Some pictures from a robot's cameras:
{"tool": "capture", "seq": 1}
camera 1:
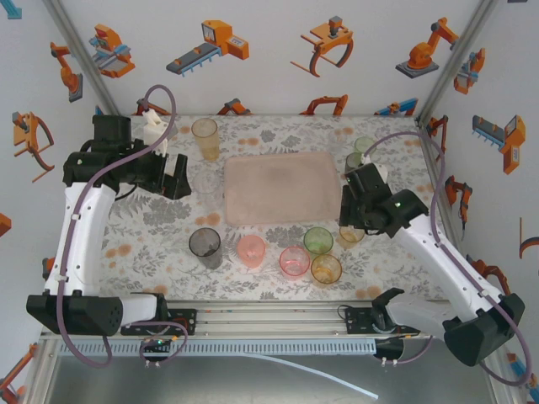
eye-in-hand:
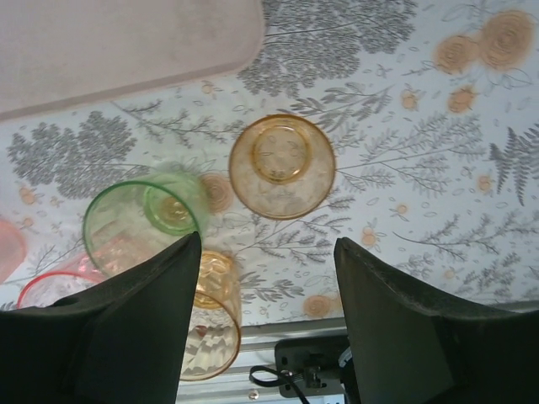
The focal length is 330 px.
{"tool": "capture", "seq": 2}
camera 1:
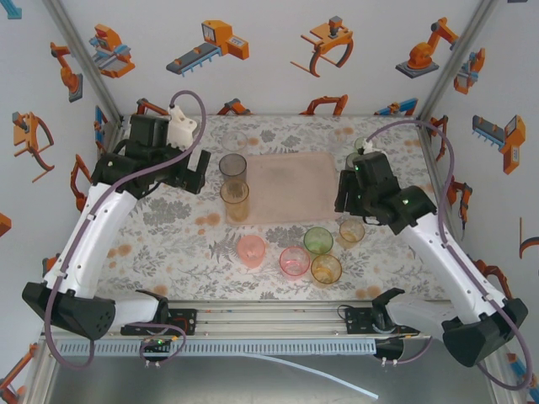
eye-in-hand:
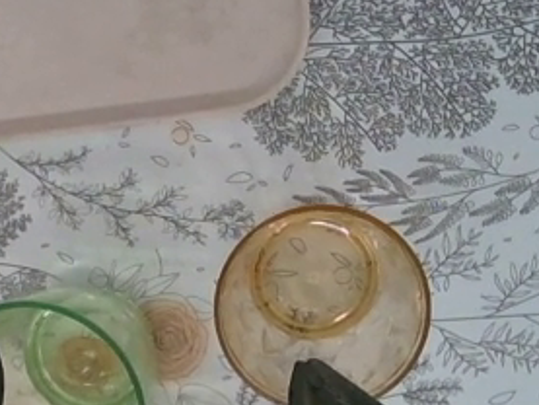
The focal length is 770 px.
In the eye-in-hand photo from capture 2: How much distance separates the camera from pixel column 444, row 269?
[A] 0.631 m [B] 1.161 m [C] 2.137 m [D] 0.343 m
[D]
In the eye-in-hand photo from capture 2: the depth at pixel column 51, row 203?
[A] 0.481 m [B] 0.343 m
[B]
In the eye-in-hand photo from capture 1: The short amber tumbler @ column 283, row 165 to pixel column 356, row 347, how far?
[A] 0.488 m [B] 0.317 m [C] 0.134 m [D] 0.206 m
[D]
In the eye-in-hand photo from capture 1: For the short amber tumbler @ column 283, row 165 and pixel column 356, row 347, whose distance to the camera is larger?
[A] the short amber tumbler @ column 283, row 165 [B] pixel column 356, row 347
[A]
